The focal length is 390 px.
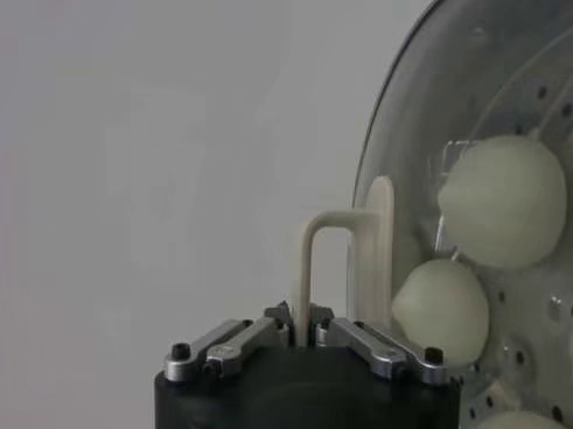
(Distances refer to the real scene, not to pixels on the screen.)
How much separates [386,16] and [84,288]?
508 mm

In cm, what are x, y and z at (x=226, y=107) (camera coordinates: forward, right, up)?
(47.5, -7.4, 13.2)

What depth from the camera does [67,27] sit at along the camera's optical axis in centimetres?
45.1

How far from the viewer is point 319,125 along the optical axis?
487mm

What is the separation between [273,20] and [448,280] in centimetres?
37.1

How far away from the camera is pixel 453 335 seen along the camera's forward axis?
0.247 meters

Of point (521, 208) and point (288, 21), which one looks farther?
point (288, 21)

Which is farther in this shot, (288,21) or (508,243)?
(288,21)

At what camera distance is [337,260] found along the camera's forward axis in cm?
50.0

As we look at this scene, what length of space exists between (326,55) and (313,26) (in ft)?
0.126

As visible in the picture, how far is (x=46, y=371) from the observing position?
469 mm

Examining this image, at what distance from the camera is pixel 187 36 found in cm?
46.2

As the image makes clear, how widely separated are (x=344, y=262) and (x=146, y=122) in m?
0.304

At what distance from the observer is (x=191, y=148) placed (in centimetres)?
47.5

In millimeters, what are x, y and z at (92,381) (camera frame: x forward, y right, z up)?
(473, -243, -210)

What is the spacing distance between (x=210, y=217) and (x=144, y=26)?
9.59 inches

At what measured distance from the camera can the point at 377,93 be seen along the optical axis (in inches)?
19.10

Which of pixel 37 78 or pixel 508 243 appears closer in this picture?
pixel 508 243

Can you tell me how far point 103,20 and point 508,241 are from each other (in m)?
0.486

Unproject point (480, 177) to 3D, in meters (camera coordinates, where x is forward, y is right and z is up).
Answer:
(0.227, 0.114, 0.022)

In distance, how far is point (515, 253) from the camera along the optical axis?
0.672 ft
